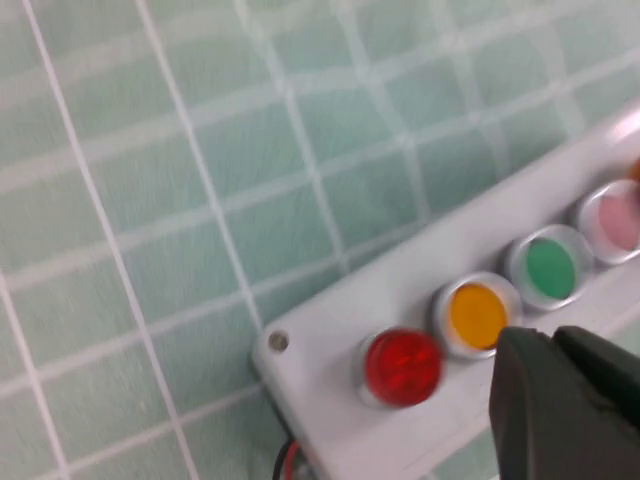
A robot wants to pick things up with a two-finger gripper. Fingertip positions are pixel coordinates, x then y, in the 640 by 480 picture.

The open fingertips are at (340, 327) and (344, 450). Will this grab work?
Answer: No

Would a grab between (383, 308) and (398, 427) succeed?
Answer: Yes

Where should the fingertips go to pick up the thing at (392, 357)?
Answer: [[385, 443], [401, 296]]

